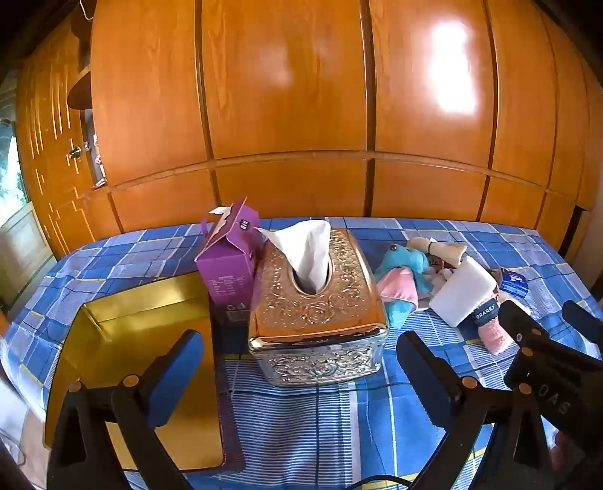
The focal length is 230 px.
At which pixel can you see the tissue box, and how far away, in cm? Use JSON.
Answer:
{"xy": [319, 305], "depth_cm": 19.1}

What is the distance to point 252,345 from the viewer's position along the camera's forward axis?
0.180 metres

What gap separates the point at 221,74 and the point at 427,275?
58.6 cm

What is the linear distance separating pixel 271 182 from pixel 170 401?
1.734 feet

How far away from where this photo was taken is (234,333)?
290 mm

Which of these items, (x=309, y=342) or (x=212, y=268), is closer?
(x=309, y=342)

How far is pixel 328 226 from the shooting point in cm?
22.9

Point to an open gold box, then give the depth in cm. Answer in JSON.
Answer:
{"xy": [143, 332], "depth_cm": 29.6}

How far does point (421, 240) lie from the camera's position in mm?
364

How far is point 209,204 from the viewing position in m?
0.565

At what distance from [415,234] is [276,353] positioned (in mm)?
444

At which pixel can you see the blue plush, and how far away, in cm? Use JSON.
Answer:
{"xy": [405, 264], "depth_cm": 32.0}

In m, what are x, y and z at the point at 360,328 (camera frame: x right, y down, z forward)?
(0.048, 0.051, 0.173)

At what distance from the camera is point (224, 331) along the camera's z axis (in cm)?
29.1

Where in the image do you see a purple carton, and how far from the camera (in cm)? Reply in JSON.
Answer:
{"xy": [228, 260], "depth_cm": 23.4}

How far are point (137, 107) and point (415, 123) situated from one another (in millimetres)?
700

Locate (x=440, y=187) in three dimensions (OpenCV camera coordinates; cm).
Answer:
(38.1, -20.8, 52.3)

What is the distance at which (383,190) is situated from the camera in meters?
0.542

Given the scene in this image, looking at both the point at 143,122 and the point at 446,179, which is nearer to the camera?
the point at 143,122

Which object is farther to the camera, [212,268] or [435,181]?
[435,181]

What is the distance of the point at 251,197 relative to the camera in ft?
1.829

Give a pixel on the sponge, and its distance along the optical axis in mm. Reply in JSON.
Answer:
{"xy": [464, 292], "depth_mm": 250}
